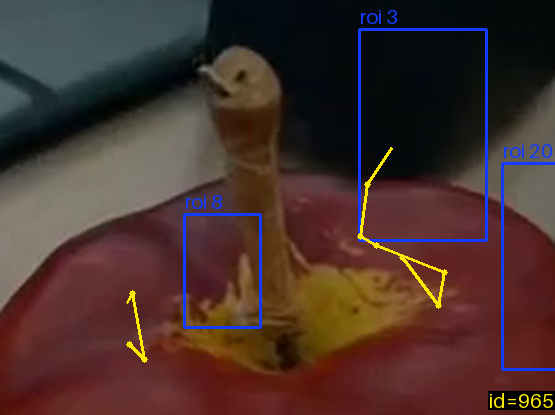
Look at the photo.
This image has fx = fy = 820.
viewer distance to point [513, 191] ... 434 millimeters
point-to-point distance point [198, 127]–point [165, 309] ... 375 millimeters
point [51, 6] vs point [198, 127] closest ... point [198, 127]
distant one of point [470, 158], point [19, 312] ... point [470, 158]
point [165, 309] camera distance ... 77 millimeters
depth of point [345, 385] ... 66 millimeters
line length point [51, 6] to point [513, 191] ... 2555 millimeters
